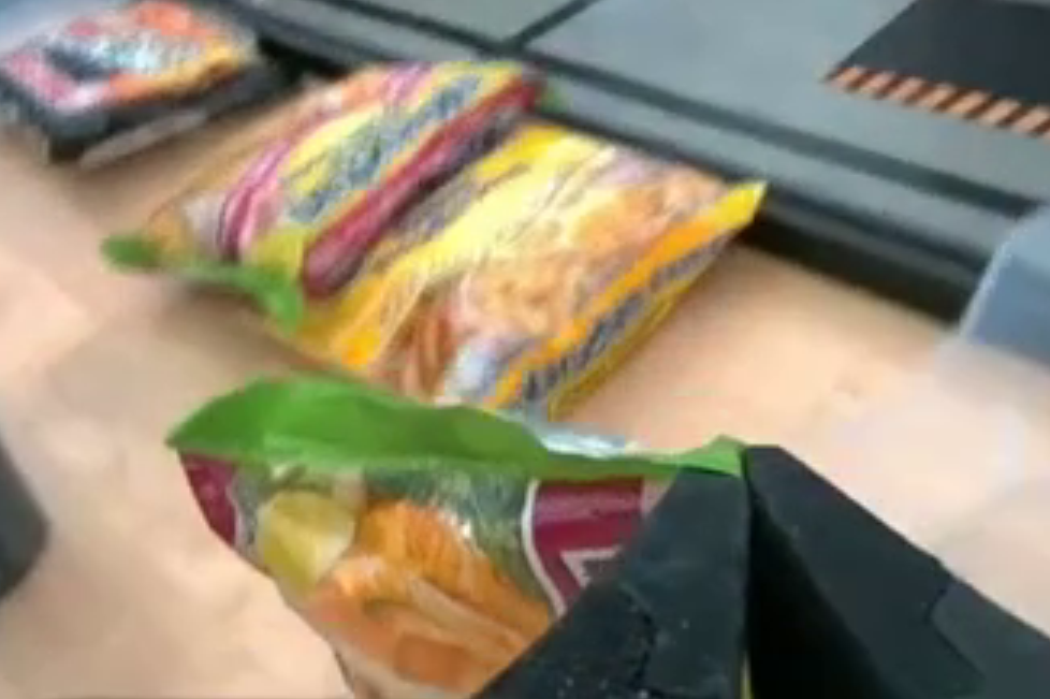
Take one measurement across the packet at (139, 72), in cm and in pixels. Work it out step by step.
Physical size ≈ 11.9 cm
Endpoints: (5, 124), (246, 32)
Apparent size = √((246 - 5)² + (124 - 32)²) = 258 px
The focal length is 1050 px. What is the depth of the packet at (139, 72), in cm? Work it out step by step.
Depth = focal length × physical size / apparent size = 1050 × 11.9 / 258 = 48.4 cm
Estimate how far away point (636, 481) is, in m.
0.108
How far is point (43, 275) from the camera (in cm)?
42.2
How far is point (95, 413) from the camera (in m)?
0.354
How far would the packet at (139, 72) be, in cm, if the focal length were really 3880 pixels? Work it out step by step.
Depth = focal length × physical size / apparent size = 3880 × 11.9 / 258 = 179.0 cm
